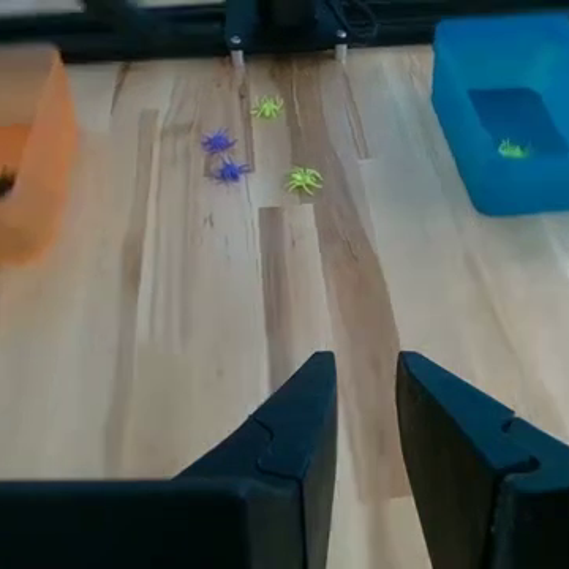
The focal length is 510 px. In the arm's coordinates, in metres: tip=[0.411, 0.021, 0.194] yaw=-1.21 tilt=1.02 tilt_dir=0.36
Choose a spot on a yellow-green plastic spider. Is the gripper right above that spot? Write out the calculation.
Yellow-green plastic spider: at (267, 109)
Spot straight below the gripper: (344, 553)
Offset right in the image ≈ -0.065 m
Offset up in the image ≈ 0.374 m
Image right, in the arm's axes = (cos(yaw), sin(yaw)) = (cos(-1.21), sin(-1.21)) = (0.353, -0.936)
Image up, in the arm's axes = (-sin(yaw), cos(yaw)) = (0.936, 0.353)
Move = offset right × image right + offset up × image up = -0.065 × (0.353, -0.936) + 0.374 × (0.936, 0.353) = (0.327, 0.193) m
Target = tip + move = (0.411, 0.021) + (0.327, 0.193) = (0.738, 0.214) m
Distance to move = √(0.327² + 0.193²) = 0.380 m
Lined up (within 0.02 m)? 0.380 ≥ 0.02, so no
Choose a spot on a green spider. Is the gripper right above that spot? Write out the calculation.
Green spider: at (305, 179)
Spot straight below the gripper: (344, 553)
Offset right in the image ≈ -0.027 m
Offset up in the image ≈ 0.280 m
Image right, in the arm's axes = (cos(yaw), sin(yaw)) = (cos(-1.21), sin(-1.21)) = (0.353, -0.936)
Image up, in the arm's axes = (-sin(yaw), cos(yaw)) = (0.936, 0.353)
Move = offset right × image right + offset up × image up = -0.027 × (0.353, -0.936) + 0.280 × (0.936, 0.353) = (0.253, 0.124) m
Target = tip + move = (0.411, 0.021) + (0.253, 0.124) = (0.664, 0.145) m
Distance to move = √(0.253² + 0.124²) = 0.282 m
Lined up (within 0.02 m)? 0.282 ≥ 0.02, so no
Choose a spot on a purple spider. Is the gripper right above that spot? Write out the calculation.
Purple spider: at (217, 143)
Spot straight below the gripper: (344, 553)
Offset right in the image ≈ -0.107 m
Offset up in the image ≈ 0.326 m
Image right, in the arm's axes = (cos(yaw), sin(yaw)) = (cos(-1.21), sin(-1.21)) = (0.353, -0.936)
Image up, in the arm's axes = (-sin(yaw), cos(yaw)) = (0.936, 0.353)
Move = offset right × image right + offset up × image up = -0.107 × (0.353, -0.936) + 0.326 × (0.936, 0.353) = (0.267, 0.215) m
Target = tip + move = (0.411, 0.021) + (0.267, 0.215) = (0.678, 0.236) m
Distance to move = √(0.267² + 0.215²) = 0.343 m
Lined up (within 0.02 m)? 0.343 ≥ 0.02, so no
